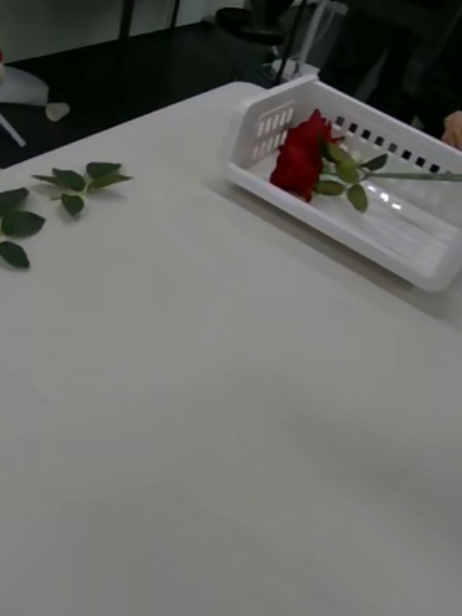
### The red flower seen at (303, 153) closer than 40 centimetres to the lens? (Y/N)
N

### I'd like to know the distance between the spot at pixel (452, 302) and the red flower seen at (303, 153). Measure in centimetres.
The Euclidean distance from the spot at pixel (452, 302) to the red flower seen at (303, 153) measures 29.3 centimetres.

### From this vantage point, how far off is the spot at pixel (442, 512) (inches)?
The estimated depth of the spot at pixel (442, 512) from the camera is 20.5 inches.

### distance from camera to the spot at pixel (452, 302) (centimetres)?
The z-distance from the camera to the spot at pixel (452, 302) is 79.3 centimetres.

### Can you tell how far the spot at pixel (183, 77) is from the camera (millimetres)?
Looking through the camera, the spot at pixel (183, 77) is about 3094 millimetres away.

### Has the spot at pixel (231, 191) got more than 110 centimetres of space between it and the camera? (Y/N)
N

